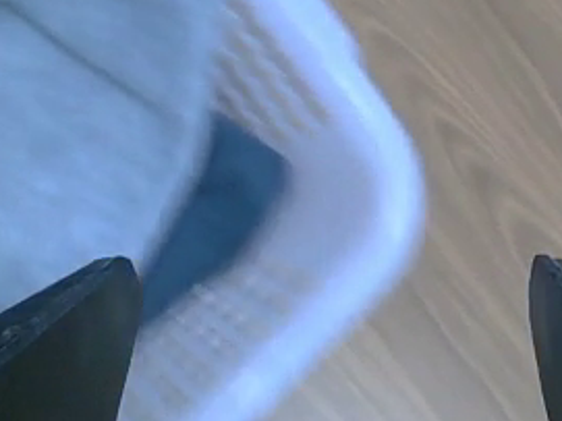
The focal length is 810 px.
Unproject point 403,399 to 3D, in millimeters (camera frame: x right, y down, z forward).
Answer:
(56, 85, 366)

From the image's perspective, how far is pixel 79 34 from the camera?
0.27 meters

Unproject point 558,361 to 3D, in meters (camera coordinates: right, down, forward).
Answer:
(0.044, 0.024, 0.124)

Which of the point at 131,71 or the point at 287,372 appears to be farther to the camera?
the point at 131,71

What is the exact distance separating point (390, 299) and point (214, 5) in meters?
0.17

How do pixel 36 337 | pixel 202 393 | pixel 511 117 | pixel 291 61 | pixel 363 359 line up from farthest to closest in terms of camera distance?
pixel 511 117, pixel 363 359, pixel 291 61, pixel 202 393, pixel 36 337

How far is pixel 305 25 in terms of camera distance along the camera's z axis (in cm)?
24.5

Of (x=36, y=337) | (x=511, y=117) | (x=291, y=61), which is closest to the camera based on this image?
(x=36, y=337)

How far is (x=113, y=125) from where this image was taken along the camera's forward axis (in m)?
0.27

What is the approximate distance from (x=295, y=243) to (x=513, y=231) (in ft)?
0.51

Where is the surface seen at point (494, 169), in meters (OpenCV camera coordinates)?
(0.104, -0.020, 0.386)

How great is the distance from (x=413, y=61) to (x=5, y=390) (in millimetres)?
307

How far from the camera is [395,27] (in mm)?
374

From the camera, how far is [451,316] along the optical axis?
14.76 inches

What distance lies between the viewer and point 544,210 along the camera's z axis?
393 mm

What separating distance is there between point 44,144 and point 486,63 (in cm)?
21.8

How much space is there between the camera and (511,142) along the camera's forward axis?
38.9 cm

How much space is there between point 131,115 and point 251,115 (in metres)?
0.04

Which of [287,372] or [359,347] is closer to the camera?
[287,372]

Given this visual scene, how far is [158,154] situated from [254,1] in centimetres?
6.1

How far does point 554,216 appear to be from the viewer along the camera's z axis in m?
0.40

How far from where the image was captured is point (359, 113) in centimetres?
25.0

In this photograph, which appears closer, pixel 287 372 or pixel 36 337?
pixel 36 337
